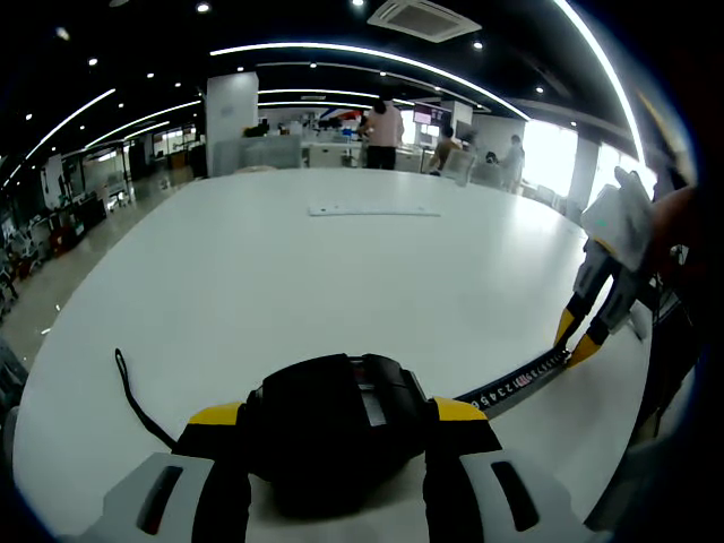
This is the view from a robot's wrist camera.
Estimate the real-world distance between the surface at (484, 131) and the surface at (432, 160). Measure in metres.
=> 3.78 m
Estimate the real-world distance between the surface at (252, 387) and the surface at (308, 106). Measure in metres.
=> 6.50 m
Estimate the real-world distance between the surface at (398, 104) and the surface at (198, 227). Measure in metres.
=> 6.30 m
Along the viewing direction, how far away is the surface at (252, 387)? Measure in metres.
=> 0.16 m
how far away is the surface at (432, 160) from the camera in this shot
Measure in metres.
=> 2.67 m
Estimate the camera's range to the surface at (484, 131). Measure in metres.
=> 4.47 m
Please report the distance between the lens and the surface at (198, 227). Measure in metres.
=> 0.39 m
